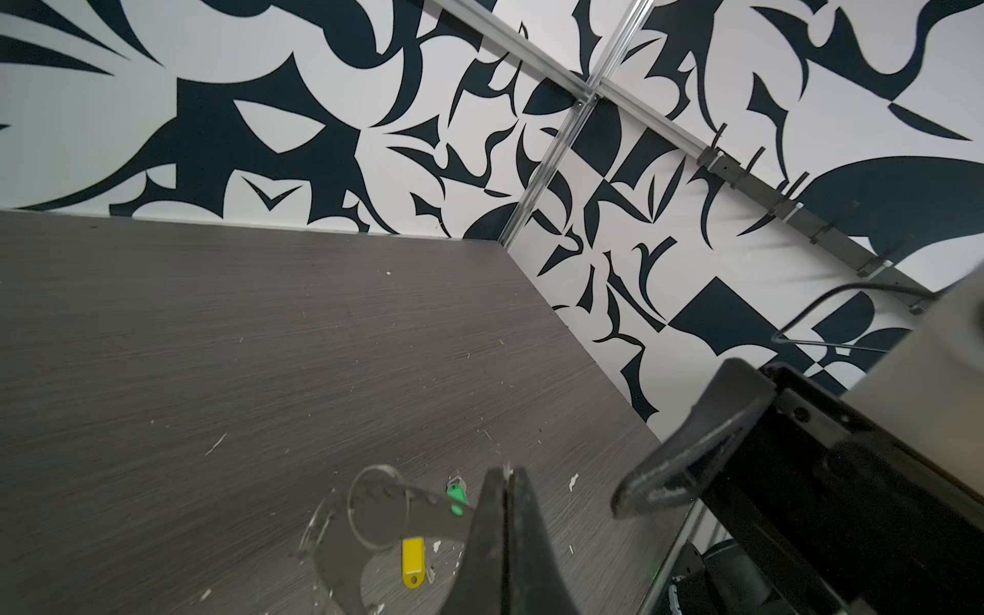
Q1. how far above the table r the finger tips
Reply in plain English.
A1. The drop is 31.9 centimetres.

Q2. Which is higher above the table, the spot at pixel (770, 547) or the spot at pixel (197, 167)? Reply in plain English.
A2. It's the spot at pixel (770, 547).

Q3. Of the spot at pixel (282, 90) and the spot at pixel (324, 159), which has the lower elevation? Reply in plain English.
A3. The spot at pixel (324, 159) is lower.

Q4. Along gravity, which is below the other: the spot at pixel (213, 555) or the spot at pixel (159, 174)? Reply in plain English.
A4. It's the spot at pixel (213, 555).

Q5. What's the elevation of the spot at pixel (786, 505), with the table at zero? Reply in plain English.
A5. Its height is 32.8 centimetres.

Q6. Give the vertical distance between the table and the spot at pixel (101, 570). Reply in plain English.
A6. Its height is 0.0 centimetres.

